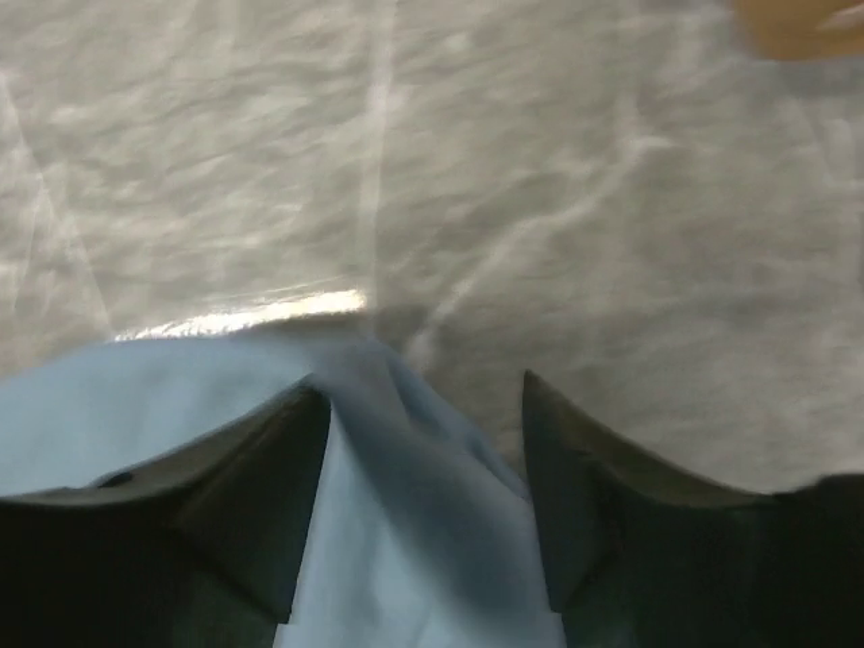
Distance from the fingertips to the cloth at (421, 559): 13.2 centimeters.
